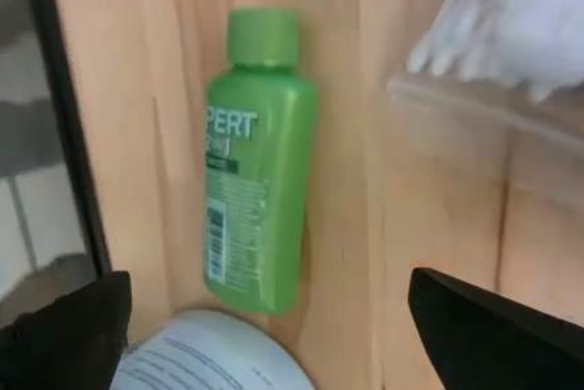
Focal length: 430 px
Which half of the picture would contain the white packet at pixel [531, 67], left or right, after a flip that keeps the left and right edges where they are?

right

If a wipe transition reveals the image starting from the right edge, is the gripper revealed before or after the white packet at pixel [531, 67]?

after

